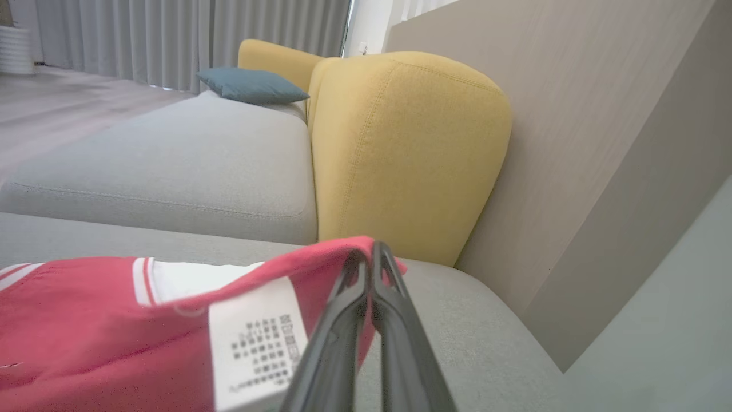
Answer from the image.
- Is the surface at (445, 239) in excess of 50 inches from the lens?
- no
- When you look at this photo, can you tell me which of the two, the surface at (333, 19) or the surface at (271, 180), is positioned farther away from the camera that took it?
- The surface at (333, 19), by depth.
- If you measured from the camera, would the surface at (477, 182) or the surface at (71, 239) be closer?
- The surface at (71, 239) is the nearer one.
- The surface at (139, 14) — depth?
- That's 105.5 inches.
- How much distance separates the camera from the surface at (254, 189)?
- I'd say 23.2 inches.
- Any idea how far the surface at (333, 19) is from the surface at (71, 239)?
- About 140.7 inches.
